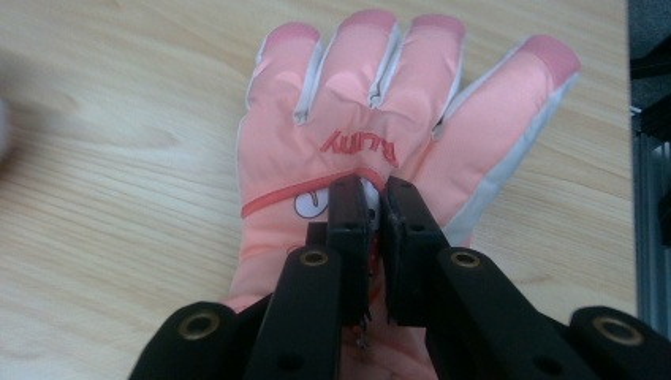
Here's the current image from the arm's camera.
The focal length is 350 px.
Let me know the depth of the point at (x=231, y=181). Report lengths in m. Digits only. 0.154
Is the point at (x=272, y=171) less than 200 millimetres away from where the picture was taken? Yep.
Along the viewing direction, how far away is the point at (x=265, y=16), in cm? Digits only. 19.4
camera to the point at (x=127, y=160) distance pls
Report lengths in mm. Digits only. 151
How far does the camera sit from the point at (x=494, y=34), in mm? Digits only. 213
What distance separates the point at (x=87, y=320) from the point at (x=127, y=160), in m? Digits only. 0.066
